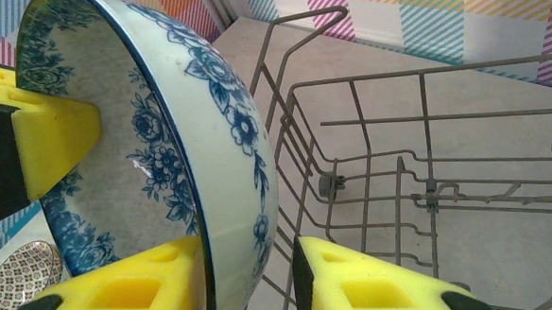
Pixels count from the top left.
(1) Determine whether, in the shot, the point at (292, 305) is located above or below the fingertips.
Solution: The point at (292, 305) appears below the fingertips in the shot.
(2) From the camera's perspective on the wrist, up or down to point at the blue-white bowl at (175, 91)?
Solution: Shift up, then it points at the blue-white bowl.
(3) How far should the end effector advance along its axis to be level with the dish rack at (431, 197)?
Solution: 0.247 meters ahead.
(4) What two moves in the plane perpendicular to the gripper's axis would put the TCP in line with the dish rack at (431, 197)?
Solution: Go 0.195 meters right and 0.178 meters down.
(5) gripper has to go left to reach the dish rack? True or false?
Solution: False
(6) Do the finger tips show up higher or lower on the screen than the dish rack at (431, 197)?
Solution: In the picture, the finger tips appear lower than the dish rack at (431, 197).
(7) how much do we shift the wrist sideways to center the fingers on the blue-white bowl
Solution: I'd say 0.016 meters left.
